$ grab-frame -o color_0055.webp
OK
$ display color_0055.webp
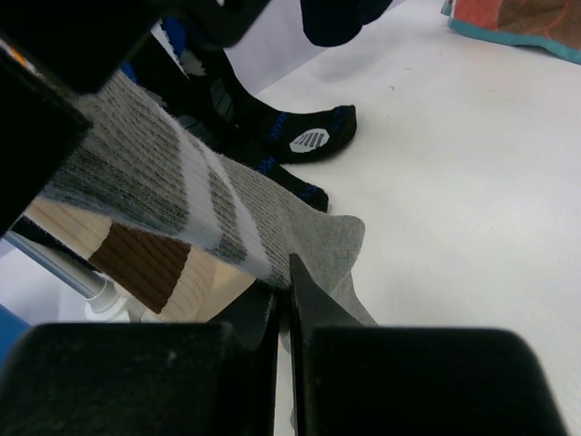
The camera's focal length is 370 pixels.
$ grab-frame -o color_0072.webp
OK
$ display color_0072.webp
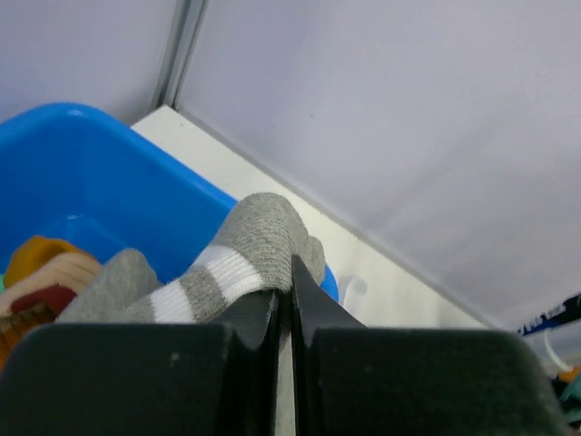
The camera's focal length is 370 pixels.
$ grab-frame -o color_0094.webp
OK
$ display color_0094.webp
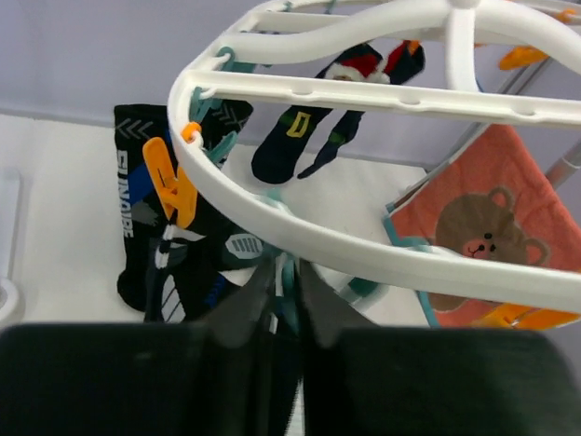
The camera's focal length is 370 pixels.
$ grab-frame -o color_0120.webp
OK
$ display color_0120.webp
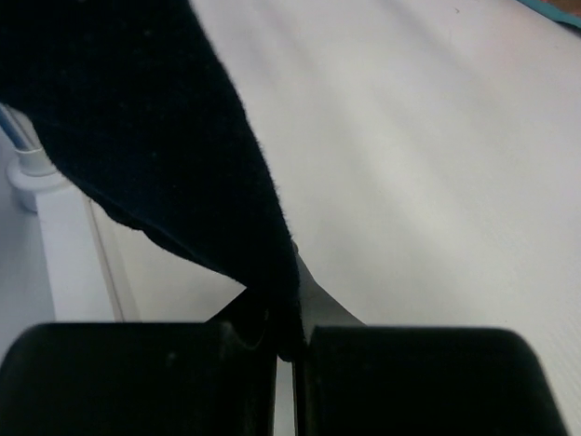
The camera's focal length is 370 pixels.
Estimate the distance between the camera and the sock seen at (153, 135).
Estimated at 5.6 centimetres.

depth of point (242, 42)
It's about 40.2 centimetres away.

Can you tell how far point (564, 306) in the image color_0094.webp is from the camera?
It's 12.4 centimetres away.

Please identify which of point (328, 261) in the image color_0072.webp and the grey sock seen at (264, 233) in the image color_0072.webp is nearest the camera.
The grey sock seen at (264, 233) in the image color_0072.webp is nearer the lens.

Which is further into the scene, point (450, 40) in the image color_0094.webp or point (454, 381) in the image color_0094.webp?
Farther: point (450, 40) in the image color_0094.webp

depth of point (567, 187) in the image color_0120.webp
27.6 centimetres, roughly.

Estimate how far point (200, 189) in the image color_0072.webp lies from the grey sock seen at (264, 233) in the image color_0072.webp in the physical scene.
Looks like 21.7 centimetres.

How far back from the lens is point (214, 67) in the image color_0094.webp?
It's 18.7 centimetres away.

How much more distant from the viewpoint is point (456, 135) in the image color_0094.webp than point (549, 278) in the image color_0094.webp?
Around 67.0 centimetres deeper.

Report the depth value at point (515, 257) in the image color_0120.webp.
I'd estimate 24.2 centimetres.

